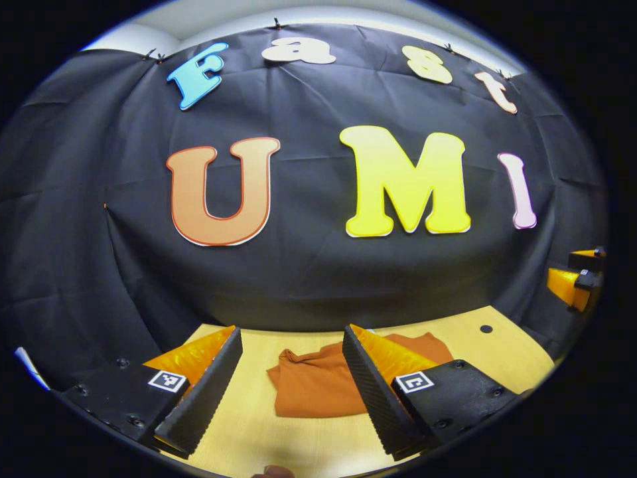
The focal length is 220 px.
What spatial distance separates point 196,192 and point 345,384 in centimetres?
55.8

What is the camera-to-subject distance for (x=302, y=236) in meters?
0.45

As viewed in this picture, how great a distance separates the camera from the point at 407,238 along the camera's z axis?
0.45 m

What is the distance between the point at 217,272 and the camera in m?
0.47

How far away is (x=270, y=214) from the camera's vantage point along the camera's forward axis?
1.442 feet

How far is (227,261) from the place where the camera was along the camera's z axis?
459 millimetres

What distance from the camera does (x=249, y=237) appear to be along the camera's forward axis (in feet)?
1.47

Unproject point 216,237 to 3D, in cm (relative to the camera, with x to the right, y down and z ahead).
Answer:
(-23.2, -0.5, 44.6)

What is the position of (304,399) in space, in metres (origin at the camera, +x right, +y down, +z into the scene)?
(-0.014, 0.315, 0.265)

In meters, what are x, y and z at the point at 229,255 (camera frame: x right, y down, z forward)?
(-0.205, 0.044, 0.457)

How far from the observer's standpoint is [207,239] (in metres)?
0.45

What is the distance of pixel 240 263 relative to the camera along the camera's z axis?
46.1cm

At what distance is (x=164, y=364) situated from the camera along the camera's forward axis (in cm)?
7.0
